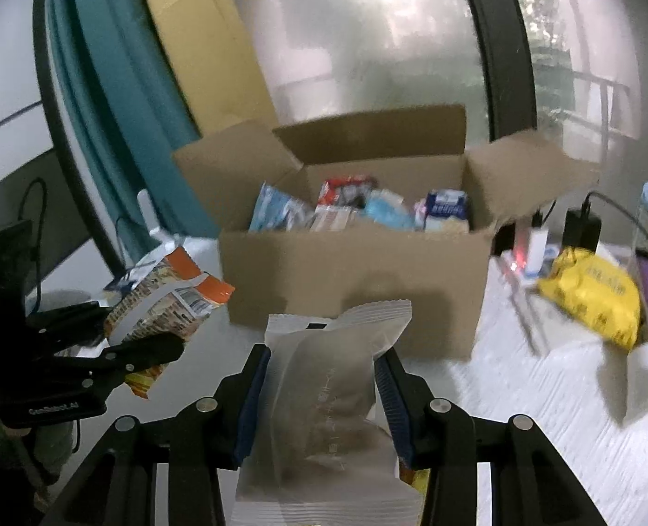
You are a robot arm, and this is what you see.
[request] Has point x=331, y=434 got more than 6.5 inches of space between it and the camera? (yes/no)
[reply] no
[request] Could you figure out which of point x=411, y=441 and the frosted white snack packet at x=326, y=418 is farther away?
[reply] the frosted white snack packet at x=326, y=418
[request] Give the 3D distance separating point x=264, y=385 and the frosted white snack packet at x=326, y=418.
[reply] 1.0 inches
